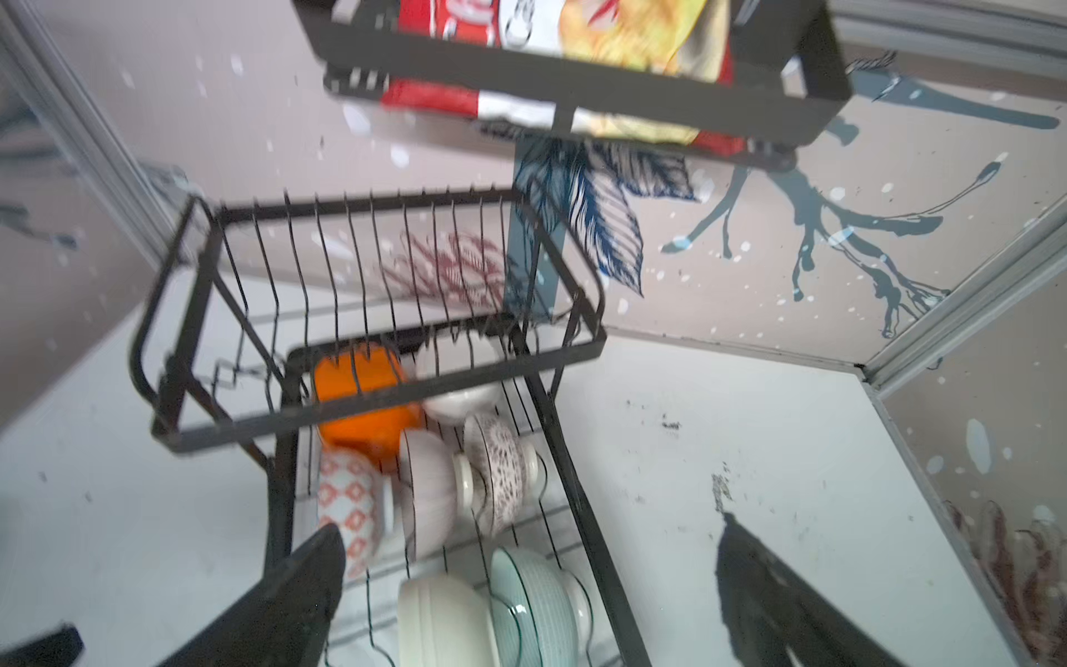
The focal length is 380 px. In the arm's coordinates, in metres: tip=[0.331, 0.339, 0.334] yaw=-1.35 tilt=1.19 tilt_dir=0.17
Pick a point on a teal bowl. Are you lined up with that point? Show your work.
Teal bowl: pixel (535, 628)
Going straight down, the gripper lands at: (484, 629)
Offset right in the image: about 0.038 m
Offset up in the image: about 0.002 m
Image right, in the arm's axes = (cos(yaw), sin(yaw)) = (cos(-1.35), sin(-1.35)) = (0.219, -0.976)
Image up, in the arm's axes = (-sin(yaw), cos(yaw)) = (0.976, 0.219)
Move = offset right * image right + offset up * image up = 0.038 * (0.219, -0.976) + 0.002 * (0.976, 0.219) = (0.010, -0.037) m
Target = tip + move = (0.331, 0.339) + (0.010, -0.037) = (0.341, 0.302) m
Length of the move = sqrt(0.010^2 + (-0.037)^2) = 0.038 m
Lined up (within 0.02 m)? 0.038 >= 0.02, so no
